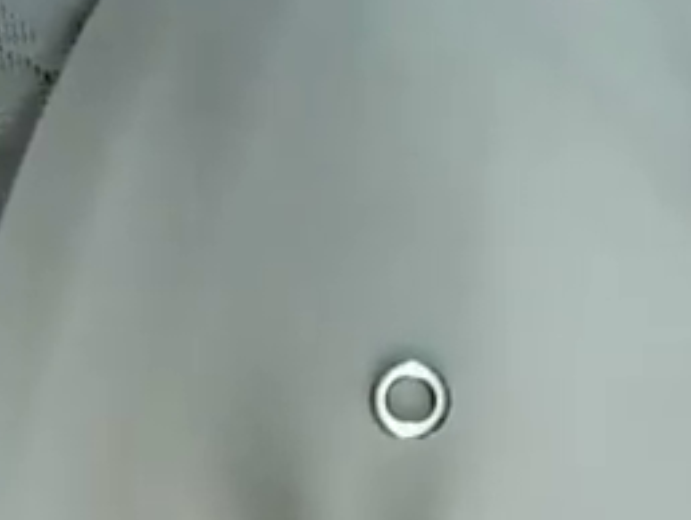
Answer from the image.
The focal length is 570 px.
What depth would a depth sensor at the camera report for the surface at <448, 143>? Measure in millimetres. Answer: 165 millimetres
In this picture, how far from the camera is the surface at <151, 113>? Measure in millimetres. Answer: 168 millimetres
How far back from the lens is the surface at <354, 33>? Measure in millimetres. Answer: 186 millimetres
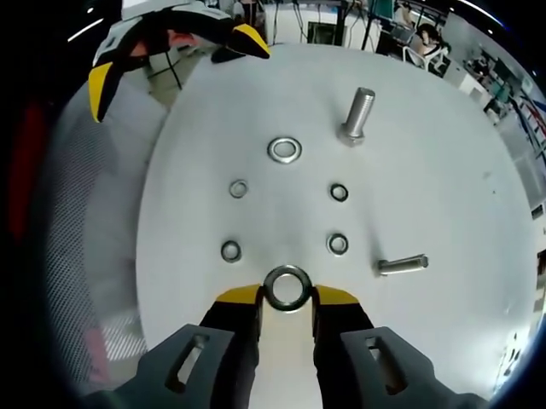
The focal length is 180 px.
What depth would a depth sensor at the camera report for the surface at <304, 183>? Measure in millimetres. Answer: 164 millimetres
In this picture, how far from the camera is the surface at <332, 169>? Measure in millimetres. Answer: 169 millimetres
How far back from the lens is the surface at <180, 191>? Measure in millimetres. Answer: 166 millimetres
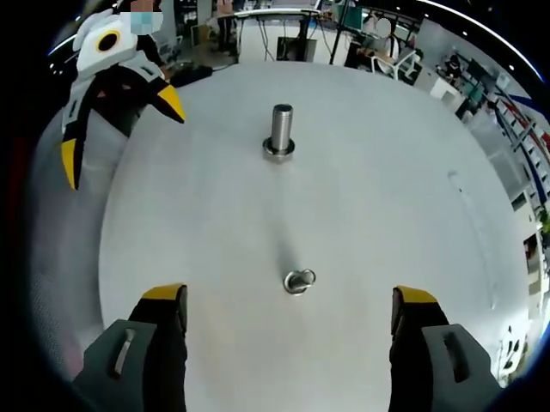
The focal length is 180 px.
What depth would a depth sensor at the camera report for the surface at <397, 171>? Measure in millimetres. Answer: 219 millimetres
In this picture, how far from the camera is the surface at <192, 280>? Measure in millimetres. Answer: 139 millimetres
How far back from the lens is the surface at <153, 283>? Measure in millimetres. Answer: 131 millimetres
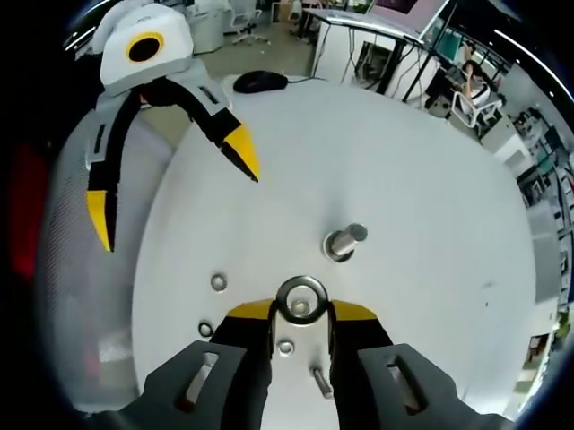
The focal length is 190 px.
What depth would a depth sensor at the camera report for the surface at <230, 94>? Measure in millimetres. Answer: 308 millimetres
In this picture, how far from the camera is the surface at <281, 360>? Measure in millimetres. Answer: 160 millimetres
How far back from the lens is the surface at <333, 168>? Measure in millimetres. Answer: 252 millimetres
